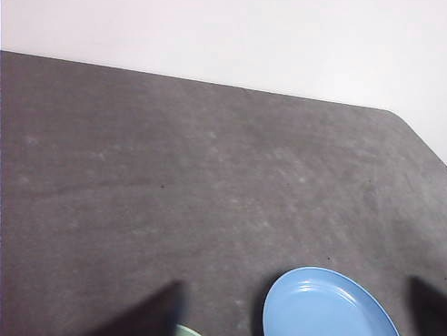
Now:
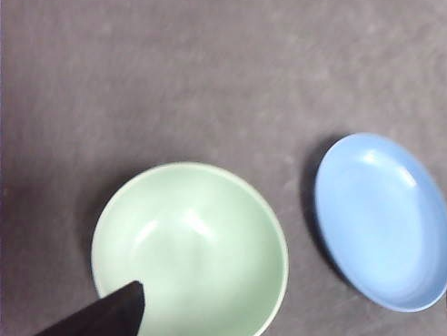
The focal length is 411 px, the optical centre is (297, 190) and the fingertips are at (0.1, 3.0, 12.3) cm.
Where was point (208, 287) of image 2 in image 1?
out of view
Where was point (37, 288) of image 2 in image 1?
out of view
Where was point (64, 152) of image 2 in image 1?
[38, 331]
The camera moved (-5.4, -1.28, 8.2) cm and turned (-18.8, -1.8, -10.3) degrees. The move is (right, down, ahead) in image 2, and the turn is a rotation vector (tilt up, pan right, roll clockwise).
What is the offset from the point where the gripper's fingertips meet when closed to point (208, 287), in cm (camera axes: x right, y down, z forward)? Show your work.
Match in image 1: out of view, so can't triangulate
Estimated depth ≈ 32.8 cm
Right of the camera = (x − centre x) × depth ÷ focal length = (208 − 297) × 32.8 ÷ 411 = -7.1 cm
Down from the camera = (y − centre y) × depth ÷ focal length = (287 − 190) × 32.8 ÷ 411 = 7.7 cm
From the fingertips = (right, down, depth) − fingertips = (-7.1, 7.7, 32.8) − (0.1, 3.0, 12.3) = (-7.2, 4.7, 20.5) cm
Would the fingertips close on that exact spot? no
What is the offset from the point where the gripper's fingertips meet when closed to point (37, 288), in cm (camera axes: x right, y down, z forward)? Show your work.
Match in image 1: out of view, so can't triangulate
Estimated depth ≈ 27.3 cm
Right of the camera ≈ -17.1 cm
Down from the camera ≈ 6.4 cm
From the fingertips = (right, down, depth) − fingertips = (-17.1, 6.4, 27.3) − (0.1, 3.0, 12.3) = (-17.2, 3.4, 15.0) cm
Would the fingertips close on that exact spot? no
